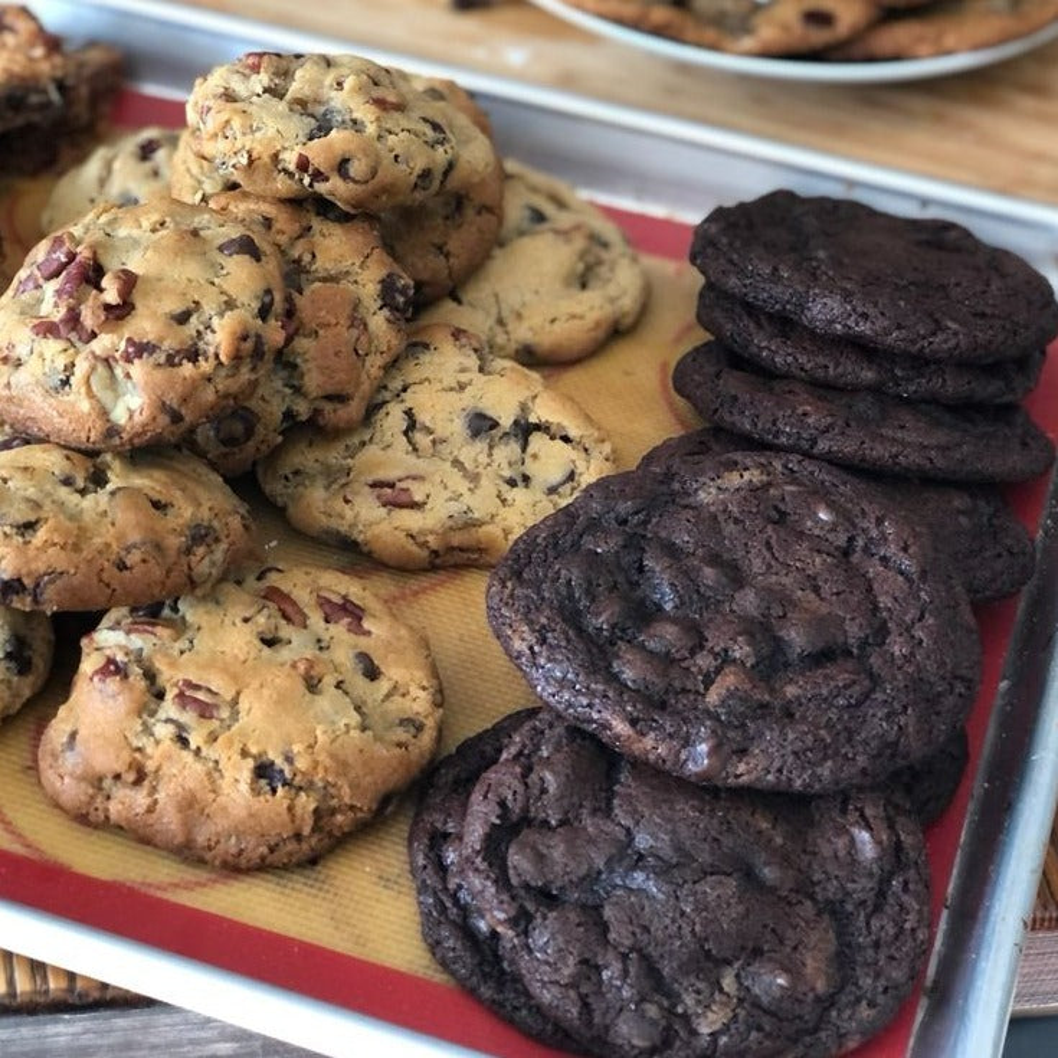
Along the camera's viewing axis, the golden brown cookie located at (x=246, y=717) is 17.9 in out.
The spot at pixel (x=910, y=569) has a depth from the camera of 18.4 in.
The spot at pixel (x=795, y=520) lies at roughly 18.8 in from the camera.
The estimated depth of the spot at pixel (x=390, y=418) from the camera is 20.5 in.
